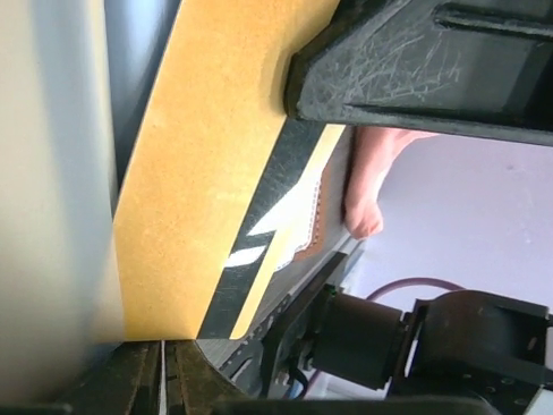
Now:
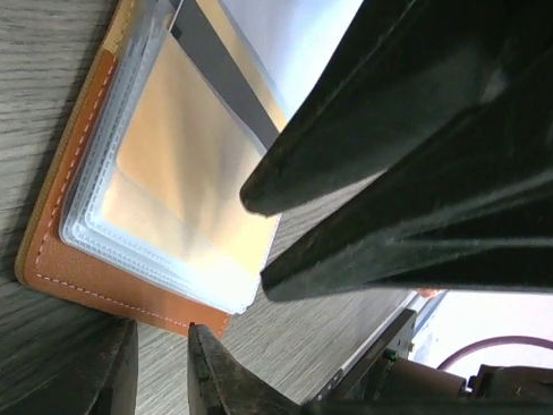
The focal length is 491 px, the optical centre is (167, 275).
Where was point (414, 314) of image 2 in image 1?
[345, 257]
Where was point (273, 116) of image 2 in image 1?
out of view
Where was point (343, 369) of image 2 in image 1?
[289, 294]
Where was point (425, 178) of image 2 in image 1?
moved
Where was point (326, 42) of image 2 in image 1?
out of view
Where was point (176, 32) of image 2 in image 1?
out of view
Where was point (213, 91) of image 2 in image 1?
out of view
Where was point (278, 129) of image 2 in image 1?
out of view
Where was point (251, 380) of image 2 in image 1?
on the gripper
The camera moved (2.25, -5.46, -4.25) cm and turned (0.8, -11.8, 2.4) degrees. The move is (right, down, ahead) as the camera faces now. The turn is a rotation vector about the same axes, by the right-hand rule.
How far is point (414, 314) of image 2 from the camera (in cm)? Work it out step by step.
Same point in image 1: (345, 257)
Lens distortion: small
Corrected for the turn = (345, 257) rotated by (-0.8, 11.8, -2.4) degrees = (469, 252)
Parallax in y = 252 - 314 = -62 px
Pixels from centre = 252 - 275 = -23 px
Depth = (focal length * move down - pixels from centre * move ahead) / parallax = (491 * (-5.46) - (-23) * (-4.25)) / (-62) = (-2680.86 - 97.75) / (-62) = -2778.61 / (-62) = 44.8 cm
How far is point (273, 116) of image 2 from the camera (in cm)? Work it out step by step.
Same point in image 1: out of view, so can't triangulate
Depth: about 16.2 cm
